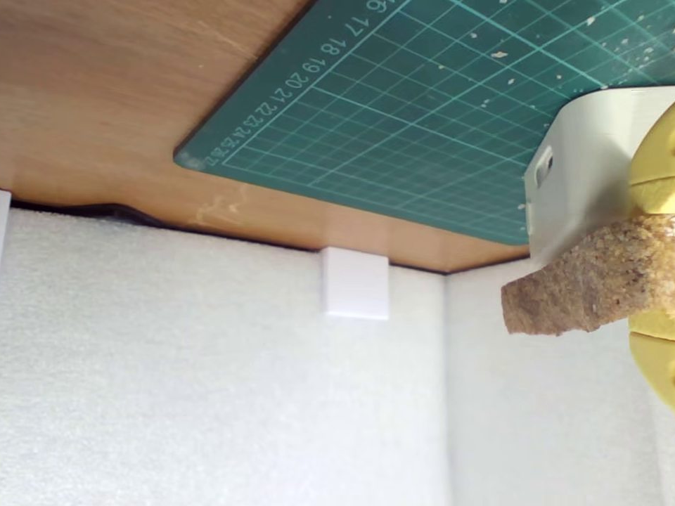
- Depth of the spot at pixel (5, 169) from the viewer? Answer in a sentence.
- The distance between the lens and the spot at pixel (5, 169) is 34.0 cm.
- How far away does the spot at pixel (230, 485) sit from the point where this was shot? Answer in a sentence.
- The camera is separated from the spot at pixel (230, 485) by 42.0 cm.
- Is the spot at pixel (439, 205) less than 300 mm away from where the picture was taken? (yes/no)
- No.
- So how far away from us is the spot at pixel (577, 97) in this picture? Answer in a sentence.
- Seen from the camera, the spot at pixel (577, 97) lies at a depth of 24.3 cm.
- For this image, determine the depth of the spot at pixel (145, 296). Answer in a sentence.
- The spot at pixel (145, 296) has a depth from the camera of 41.6 cm.
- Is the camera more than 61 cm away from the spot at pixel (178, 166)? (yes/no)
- No.
